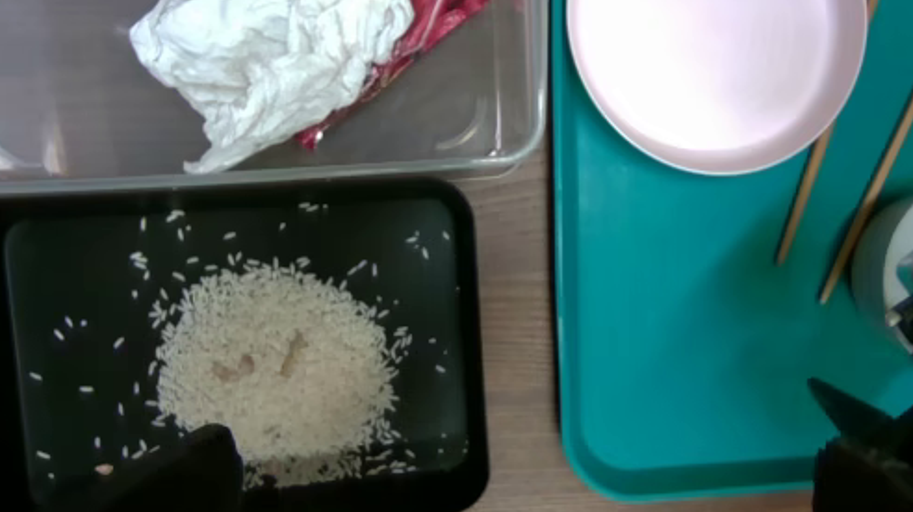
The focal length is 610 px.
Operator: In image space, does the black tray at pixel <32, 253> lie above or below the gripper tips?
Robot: above
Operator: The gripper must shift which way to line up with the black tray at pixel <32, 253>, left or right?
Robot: left
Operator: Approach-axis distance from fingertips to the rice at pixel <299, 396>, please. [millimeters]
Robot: ~208 mm
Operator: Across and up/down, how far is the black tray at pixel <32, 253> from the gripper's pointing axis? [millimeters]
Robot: left: 276 mm; down: 77 mm
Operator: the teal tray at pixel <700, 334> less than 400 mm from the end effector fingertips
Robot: yes
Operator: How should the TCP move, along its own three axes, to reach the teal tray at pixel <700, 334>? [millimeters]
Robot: right: 109 mm; down: 148 mm; forward: 251 mm
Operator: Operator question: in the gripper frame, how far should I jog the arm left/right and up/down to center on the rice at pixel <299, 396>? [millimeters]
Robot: left: 136 mm; down: 162 mm
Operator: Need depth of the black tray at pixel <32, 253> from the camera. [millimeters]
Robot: ~331 mm
